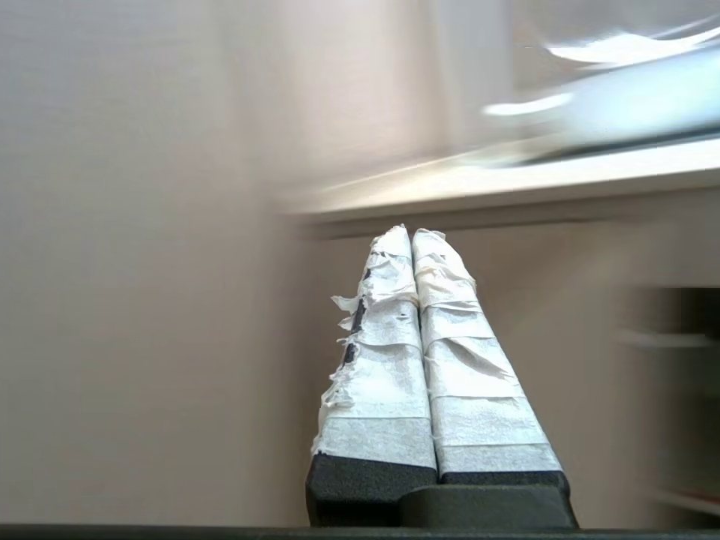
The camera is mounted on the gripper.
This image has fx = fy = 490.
Prompt: For my depth test, please say which of the spot at (534, 340) and the spot at (29, 151) is the farther object.
Response: I'd go with the spot at (534, 340).

Prompt: How far into the scene is the spot at (673, 268), counting from the camera?
Response: Roughly 42.8 centimeters from the viewpoint.

Prompt: Compare the spot at (655, 319) with the spot at (164, 443): which one is closer to the camera?
Response: Going with the spot at (655, 319).

Prompt: please estimate depth for the spot at (199, 131)
Response: The spot at (199, 131) sits about 55.9 centimeters away.

Prompt: I'm checking: the spot at (455, 211) further than 20 centimeters from the camera? (yes/no)
Response: Yes

